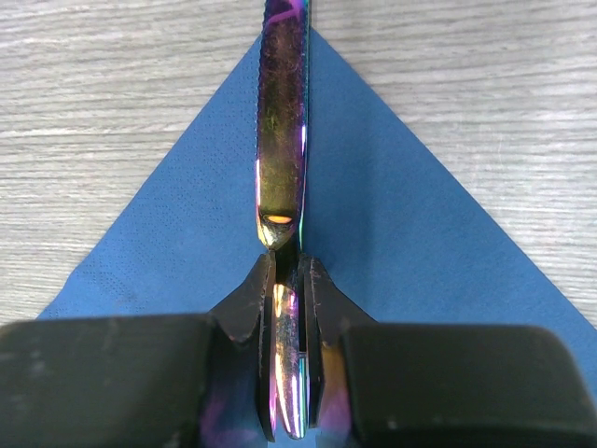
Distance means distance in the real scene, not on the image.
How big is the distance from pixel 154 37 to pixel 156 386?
0.465 feet

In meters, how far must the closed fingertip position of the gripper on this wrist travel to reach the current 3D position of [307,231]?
0.02

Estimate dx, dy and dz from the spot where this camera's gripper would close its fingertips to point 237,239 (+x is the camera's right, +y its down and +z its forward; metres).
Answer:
(-0.024, -0.011, 0.006)

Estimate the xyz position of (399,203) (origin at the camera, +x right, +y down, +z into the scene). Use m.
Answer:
(0.038, -0.007, 0.137)

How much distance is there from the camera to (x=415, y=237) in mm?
140

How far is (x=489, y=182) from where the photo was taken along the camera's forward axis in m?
0.13

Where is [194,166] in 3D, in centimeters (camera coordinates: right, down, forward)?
(-4.3, -2.3, 14.9)

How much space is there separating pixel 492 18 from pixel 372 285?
102mm

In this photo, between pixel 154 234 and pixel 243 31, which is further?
pixel 154 234

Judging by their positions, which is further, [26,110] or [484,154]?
[26,110]

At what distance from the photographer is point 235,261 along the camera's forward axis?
15.9cm

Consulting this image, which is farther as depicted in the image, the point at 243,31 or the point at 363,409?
the point at 243,31

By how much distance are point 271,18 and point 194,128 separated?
0.05m

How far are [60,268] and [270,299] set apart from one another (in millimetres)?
136

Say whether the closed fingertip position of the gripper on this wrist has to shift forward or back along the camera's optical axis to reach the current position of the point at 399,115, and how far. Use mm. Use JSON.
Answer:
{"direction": "back", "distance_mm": 21}

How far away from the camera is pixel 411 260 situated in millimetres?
143

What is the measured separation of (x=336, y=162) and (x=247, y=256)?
55 millimetres

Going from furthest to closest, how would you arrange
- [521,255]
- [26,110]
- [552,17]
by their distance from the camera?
[26,110]
[521,255]
[552,17]

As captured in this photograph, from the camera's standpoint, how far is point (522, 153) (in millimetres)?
124

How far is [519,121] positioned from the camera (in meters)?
0.12

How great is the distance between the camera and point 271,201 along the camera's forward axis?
0.445 feet

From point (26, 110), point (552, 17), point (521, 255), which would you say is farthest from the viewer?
point (26, 110)

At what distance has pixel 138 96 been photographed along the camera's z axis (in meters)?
0.14

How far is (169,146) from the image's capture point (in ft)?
0.49

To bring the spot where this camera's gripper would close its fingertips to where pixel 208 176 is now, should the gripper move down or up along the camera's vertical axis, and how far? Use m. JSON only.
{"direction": "up", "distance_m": 0.037}

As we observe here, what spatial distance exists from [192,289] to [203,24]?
0.11 metres

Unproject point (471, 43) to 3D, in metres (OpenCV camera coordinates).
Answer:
(0.056, -0.058, 0.117)
